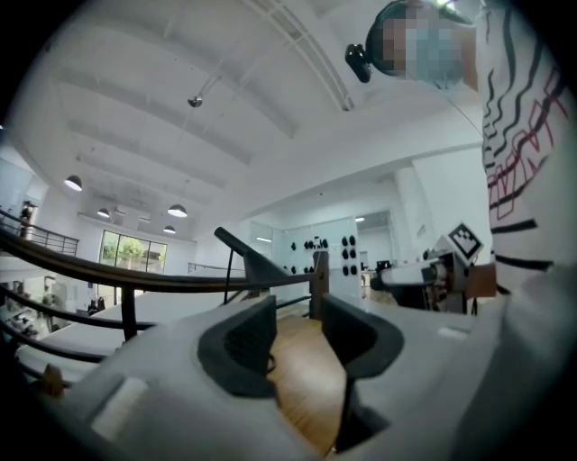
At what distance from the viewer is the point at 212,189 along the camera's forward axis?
426.4 cm

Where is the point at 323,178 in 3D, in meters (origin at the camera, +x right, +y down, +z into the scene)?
(0.413, -0.718, 1.856)

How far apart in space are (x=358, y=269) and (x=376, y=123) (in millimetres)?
3022

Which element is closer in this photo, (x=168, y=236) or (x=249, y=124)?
(x=249, y=124)

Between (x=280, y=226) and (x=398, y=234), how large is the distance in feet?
11.979

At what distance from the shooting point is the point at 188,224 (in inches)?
228.51

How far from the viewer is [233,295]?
2123 millimetres

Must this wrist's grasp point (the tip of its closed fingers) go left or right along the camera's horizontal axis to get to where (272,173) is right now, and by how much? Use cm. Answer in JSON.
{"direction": "left", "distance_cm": 45.6}

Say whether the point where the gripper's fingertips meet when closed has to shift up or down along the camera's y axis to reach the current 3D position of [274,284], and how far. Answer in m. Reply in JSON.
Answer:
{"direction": "down", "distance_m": 0.371}

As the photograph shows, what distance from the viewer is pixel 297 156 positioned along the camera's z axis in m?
2.326

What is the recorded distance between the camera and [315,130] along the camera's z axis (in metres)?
2.171

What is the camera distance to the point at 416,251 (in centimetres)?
180.3

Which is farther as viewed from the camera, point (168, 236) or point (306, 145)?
point (168, 236)

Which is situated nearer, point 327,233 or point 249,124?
point 249,124

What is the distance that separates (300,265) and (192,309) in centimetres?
316.1

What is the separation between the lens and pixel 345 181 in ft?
5.836

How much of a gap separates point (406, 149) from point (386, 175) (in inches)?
79.31

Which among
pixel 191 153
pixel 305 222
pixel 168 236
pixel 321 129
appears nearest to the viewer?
pixel 321 129

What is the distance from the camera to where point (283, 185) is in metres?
2.372

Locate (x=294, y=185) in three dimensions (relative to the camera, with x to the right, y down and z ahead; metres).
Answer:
(0.002, -0.729, 2.196)

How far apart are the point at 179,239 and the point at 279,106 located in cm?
723.9

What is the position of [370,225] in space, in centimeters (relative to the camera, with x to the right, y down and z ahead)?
(345.6, -14.8, 574.6)

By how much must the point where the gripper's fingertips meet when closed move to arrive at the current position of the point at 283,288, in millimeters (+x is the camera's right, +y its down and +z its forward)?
(-368, 1962, 4229)

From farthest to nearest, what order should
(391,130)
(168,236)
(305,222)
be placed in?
(168,236) > (305,222) > (391,130)

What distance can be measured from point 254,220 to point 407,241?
4099 millimetres

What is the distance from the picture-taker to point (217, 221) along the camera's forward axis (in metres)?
4.120

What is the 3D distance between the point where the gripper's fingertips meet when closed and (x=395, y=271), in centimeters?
13.8
